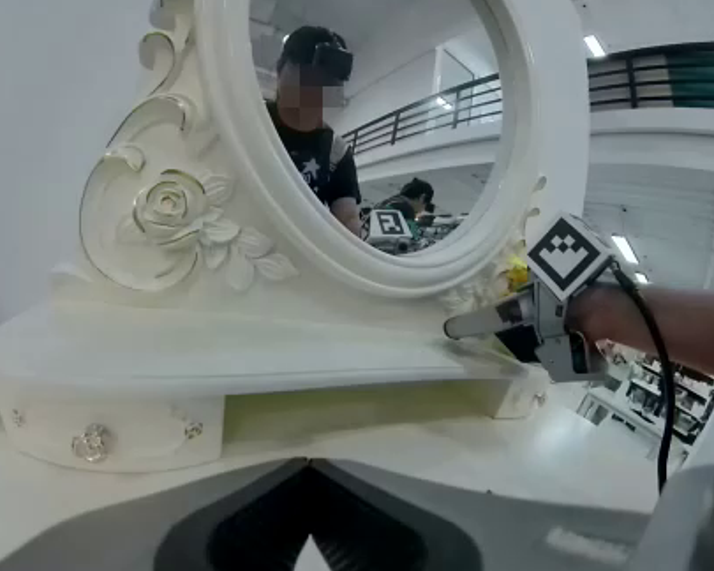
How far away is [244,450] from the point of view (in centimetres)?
18.3

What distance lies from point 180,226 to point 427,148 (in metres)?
4.415

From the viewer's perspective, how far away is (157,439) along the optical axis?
0.124 m

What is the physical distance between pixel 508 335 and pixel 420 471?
18.3 centimetres

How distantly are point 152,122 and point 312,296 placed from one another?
236mm

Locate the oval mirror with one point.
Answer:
[379,85]

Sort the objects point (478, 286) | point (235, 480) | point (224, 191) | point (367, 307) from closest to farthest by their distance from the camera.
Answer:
point (235, 480) < point (224, 191) < point (367, 307) < point (478, 286)

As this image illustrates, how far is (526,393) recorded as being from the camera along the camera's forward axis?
375mm

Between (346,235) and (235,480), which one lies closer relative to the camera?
(235,480)

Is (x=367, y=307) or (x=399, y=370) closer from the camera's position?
(x=399, y=370)

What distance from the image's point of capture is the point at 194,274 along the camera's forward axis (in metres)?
0.223

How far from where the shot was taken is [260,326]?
243 mm

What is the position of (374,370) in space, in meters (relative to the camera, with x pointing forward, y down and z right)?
(0.212, 0.069, 0.016)

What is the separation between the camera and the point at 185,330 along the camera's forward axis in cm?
18.6

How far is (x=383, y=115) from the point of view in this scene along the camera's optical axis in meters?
4.818

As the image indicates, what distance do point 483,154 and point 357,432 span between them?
371.6 cm

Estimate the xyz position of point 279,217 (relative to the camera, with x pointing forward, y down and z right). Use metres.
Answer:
(0.247, -0.067, -0.072)

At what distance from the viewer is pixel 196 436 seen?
0.143 meters
